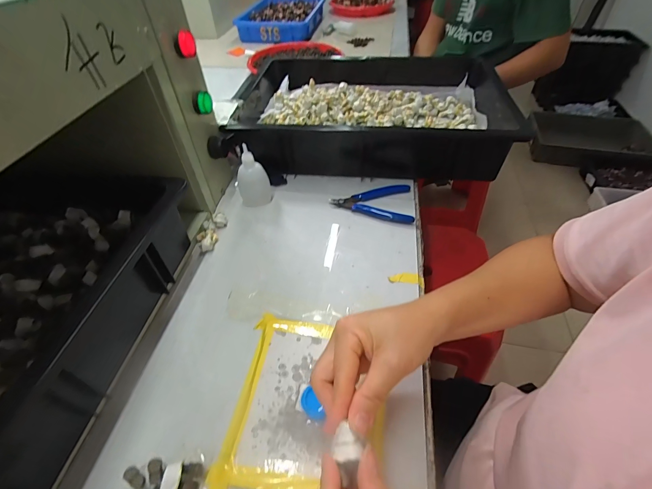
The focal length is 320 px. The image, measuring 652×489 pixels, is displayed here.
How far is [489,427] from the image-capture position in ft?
1.134

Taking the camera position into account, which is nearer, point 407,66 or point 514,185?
point 407,66

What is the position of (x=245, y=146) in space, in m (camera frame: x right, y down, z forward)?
(-0.110, -0.133, 0.433)

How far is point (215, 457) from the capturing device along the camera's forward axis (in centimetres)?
26.6

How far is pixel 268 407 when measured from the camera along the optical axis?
0.290 meters

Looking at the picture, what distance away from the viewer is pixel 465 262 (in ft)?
2.528

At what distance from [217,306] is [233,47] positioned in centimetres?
96.7

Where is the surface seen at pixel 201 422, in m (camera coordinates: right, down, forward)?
(-0.112, 0.160, 0.287)

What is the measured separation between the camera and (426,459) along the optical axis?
0.267 m

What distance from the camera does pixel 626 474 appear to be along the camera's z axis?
16.9 centimetres

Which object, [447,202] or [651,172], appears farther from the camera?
[651,172]

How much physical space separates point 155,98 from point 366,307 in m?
0.330

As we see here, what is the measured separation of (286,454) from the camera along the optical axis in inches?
10.41

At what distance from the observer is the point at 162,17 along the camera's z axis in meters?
0.335

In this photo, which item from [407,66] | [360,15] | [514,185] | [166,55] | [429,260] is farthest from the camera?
[514,185]

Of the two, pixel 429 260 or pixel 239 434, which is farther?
pixel 429 260

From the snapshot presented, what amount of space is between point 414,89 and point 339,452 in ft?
2.186

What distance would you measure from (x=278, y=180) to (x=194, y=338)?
0.286 m

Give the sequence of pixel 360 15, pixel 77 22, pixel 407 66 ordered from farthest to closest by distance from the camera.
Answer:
pixel 360 15
pixel 407 66
pixel 77 22

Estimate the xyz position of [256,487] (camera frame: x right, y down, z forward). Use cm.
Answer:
(-5.4, 19.1, 25.1)

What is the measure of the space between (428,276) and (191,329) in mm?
491

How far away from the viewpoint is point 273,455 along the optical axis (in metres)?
0.265

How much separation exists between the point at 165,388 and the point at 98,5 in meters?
0.341
